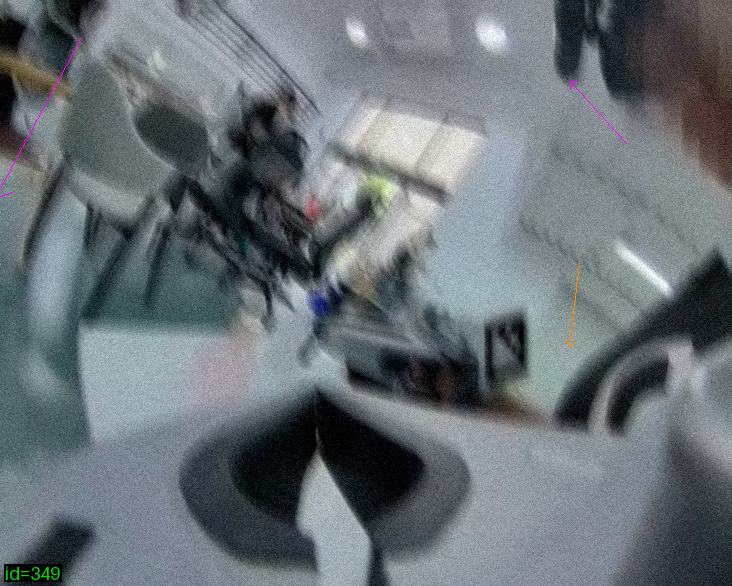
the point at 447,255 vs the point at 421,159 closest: The point at 447,255
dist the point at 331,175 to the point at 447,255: 3.45 m
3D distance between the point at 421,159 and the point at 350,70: 3.19 m
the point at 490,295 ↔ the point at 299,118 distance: 6.13 m
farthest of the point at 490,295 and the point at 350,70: The point at 350,70
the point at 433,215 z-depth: 4.52 m
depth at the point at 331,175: 5.42 m
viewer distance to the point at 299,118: 5.25 m
